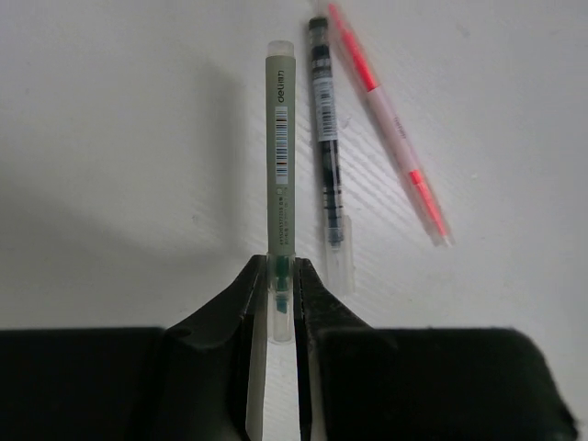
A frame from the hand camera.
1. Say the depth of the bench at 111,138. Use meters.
About 0.156 meters
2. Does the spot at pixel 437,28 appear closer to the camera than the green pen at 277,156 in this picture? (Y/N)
N
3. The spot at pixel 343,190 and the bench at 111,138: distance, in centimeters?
About 11.4 centimeters
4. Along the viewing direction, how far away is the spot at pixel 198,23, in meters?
About 0.160 meters
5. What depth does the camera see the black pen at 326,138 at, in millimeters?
About 179 millimeters
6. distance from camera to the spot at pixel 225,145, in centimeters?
About 17.1 centimeters
